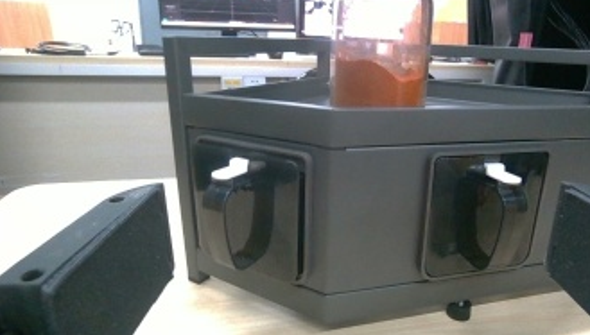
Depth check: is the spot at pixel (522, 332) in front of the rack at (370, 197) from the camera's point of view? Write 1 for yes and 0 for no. 0
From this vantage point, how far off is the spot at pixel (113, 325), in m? 0.07m
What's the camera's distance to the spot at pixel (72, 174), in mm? 1551mm
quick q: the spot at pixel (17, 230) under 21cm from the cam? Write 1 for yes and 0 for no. 0
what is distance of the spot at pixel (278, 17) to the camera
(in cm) 187cm
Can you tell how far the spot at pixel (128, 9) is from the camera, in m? 3.20m
